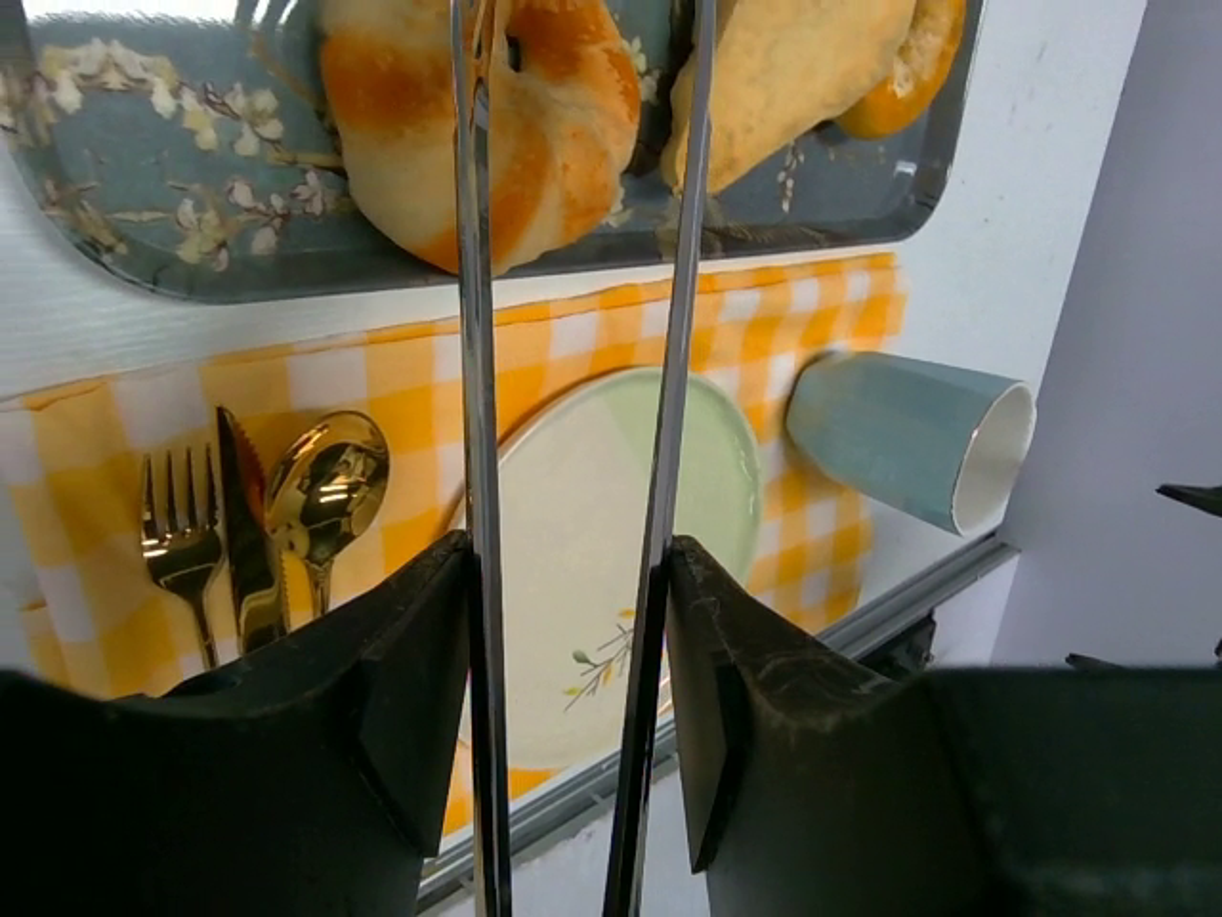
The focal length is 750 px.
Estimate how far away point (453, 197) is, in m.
0.213
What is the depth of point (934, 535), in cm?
64.3
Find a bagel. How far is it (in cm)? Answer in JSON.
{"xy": [566, 104], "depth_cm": 23.8}
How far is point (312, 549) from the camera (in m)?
0.258
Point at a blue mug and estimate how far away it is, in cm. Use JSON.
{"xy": [930, 438], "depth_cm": 36.2}
